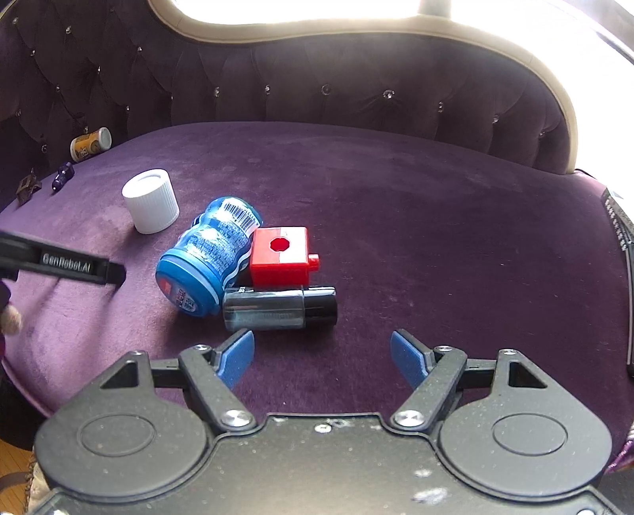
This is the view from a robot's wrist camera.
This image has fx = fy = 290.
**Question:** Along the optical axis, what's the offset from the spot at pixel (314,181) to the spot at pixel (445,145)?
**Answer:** 9.5cm

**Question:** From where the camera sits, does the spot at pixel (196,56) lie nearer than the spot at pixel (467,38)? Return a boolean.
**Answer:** False

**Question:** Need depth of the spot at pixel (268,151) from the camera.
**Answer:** 34.0cm

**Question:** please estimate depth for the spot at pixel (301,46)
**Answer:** 38.1cm

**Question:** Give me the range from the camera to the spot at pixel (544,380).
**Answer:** 6.2cm

